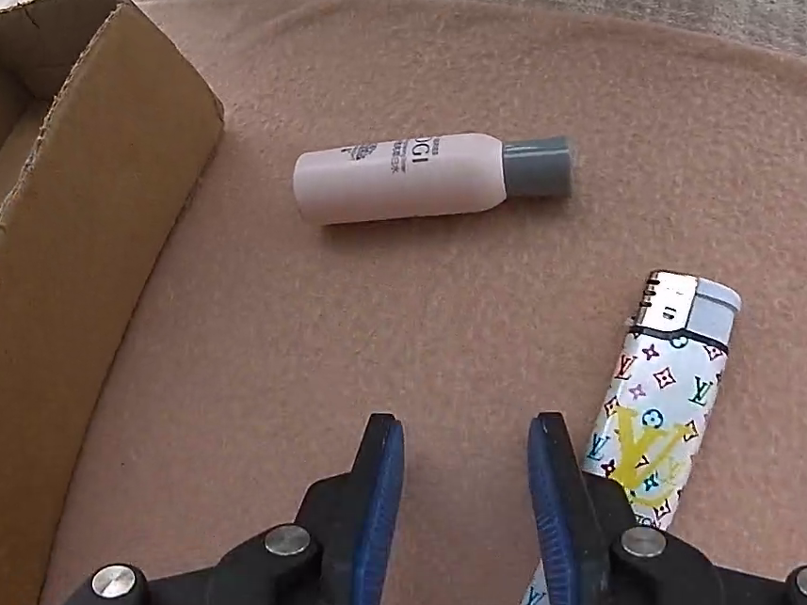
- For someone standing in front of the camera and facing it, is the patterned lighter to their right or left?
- Left.
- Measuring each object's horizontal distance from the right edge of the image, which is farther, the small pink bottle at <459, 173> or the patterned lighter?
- The small pink bottle.
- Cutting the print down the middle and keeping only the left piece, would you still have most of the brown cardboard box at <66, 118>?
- Yes.
